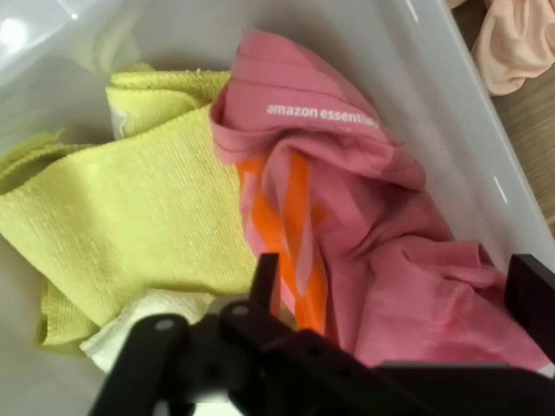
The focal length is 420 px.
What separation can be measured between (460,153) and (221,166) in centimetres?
10.8

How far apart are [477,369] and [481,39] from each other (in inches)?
17.25

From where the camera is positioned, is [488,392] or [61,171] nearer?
[488,392]

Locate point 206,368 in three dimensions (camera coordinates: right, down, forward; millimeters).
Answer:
(-18, 42, 113)

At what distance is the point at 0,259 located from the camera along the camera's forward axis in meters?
0.26

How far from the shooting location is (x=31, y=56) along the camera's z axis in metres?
0.14

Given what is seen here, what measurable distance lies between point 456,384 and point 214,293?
0.16 meters

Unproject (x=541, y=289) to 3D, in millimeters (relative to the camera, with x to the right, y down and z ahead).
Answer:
(84, 26, 129)

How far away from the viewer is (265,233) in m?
0.17

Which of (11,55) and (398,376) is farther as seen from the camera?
(11,55)

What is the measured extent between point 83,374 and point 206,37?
7.97 inches

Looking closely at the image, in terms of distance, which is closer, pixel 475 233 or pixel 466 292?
pixel 466 292

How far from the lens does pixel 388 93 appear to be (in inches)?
7.44

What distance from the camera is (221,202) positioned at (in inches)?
8.40

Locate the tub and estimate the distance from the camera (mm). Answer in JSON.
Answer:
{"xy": [463, 156], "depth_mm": 159}

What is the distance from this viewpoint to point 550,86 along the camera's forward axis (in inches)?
18.96

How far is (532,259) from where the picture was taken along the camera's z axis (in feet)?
0.46

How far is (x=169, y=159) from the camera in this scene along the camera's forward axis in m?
0.20
